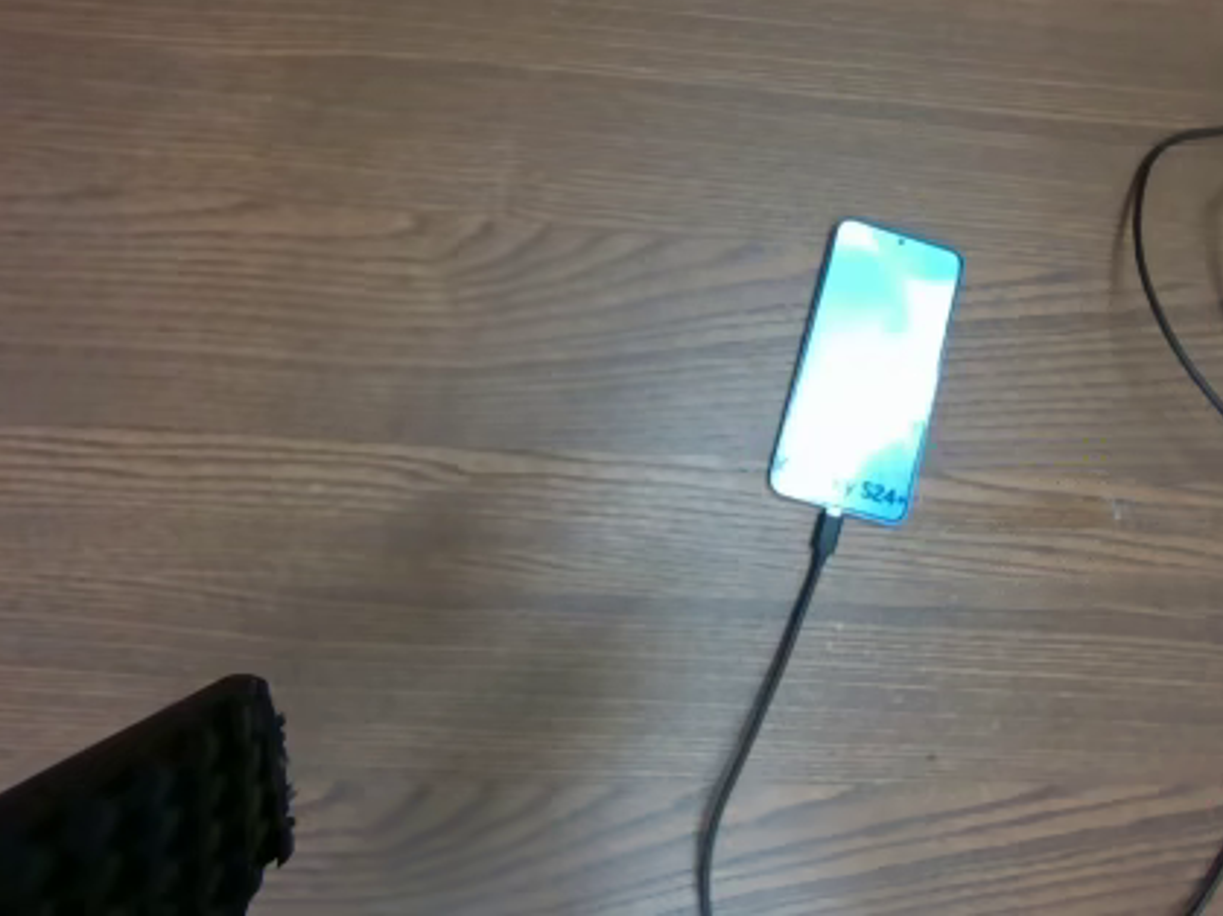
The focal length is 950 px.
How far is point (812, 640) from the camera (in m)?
0.492
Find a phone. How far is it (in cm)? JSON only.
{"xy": [859, 415], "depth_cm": 50.8}
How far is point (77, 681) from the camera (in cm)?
43.9
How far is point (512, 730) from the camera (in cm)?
46.3
